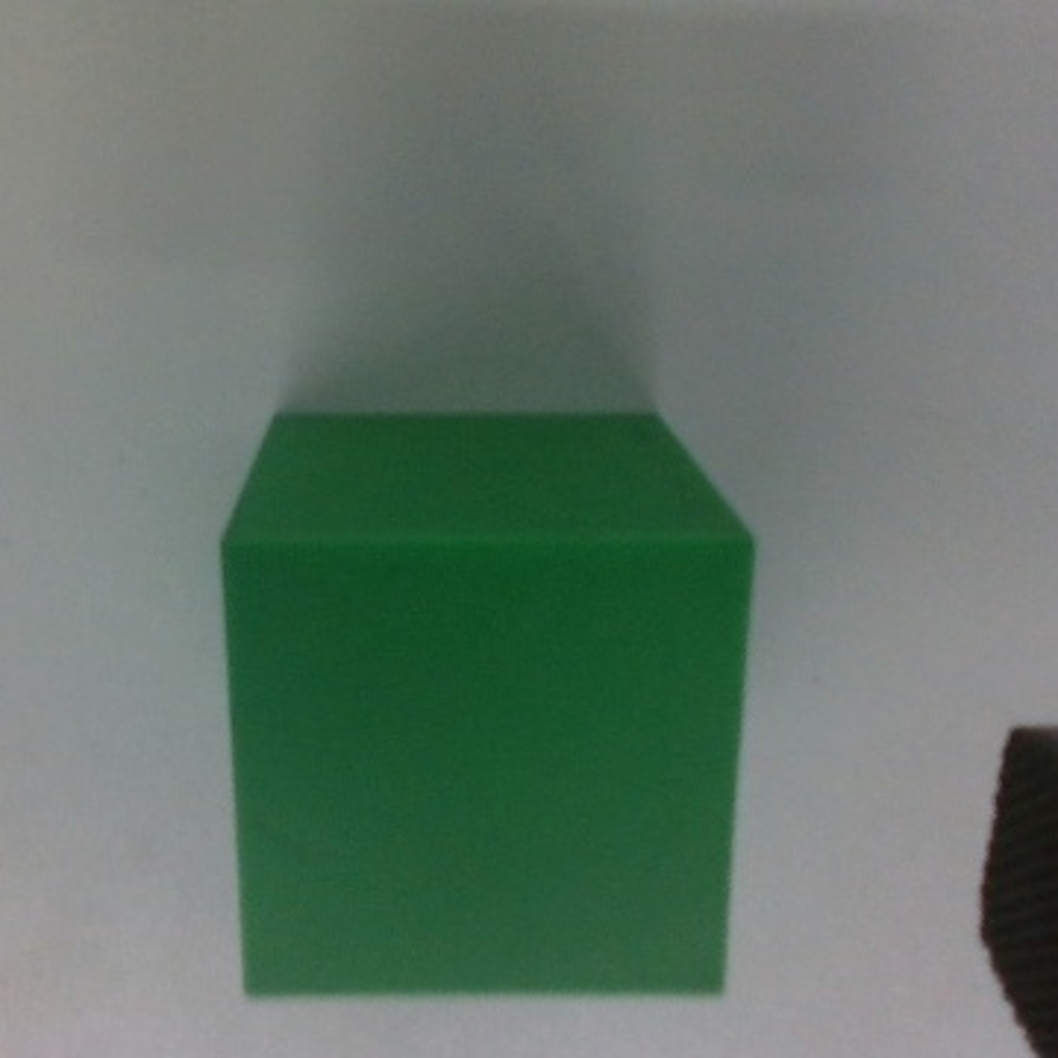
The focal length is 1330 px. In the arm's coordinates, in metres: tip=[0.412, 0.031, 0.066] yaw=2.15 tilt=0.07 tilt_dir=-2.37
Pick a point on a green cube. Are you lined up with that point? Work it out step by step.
Green cube: pixel (489, 706)
Going straight down, the gripper lands at: (457, 772)
Error right in the picture ≈ 0.004 m
Error up in the picture ≈ 0.007 m
Picture right, in the arm's axes = (cos(yaw), sin(yaw)) = (cos(2.15), sin(2.15)) = (-0.547, 0.837)
Picture up, in the arm's axes = (-sin(yaw), cos(yaw)) = (-0.837, -0.547)
Move = error right × picture right + error up × picture up = 0.004 × (-0.547, 0.837) + 0.007 × (-0.837, -0.547) = (-0.008, 0.000) m
Target = tip + move = (0.412, 0.031) + (-0.008, 0.000) = (0.404, 0.031) m
Length of the move = √((-0.008)² + 0.000²) = 0.008 m
Lined up (within 0.02 m)? 0.008 < 0.02, so yes
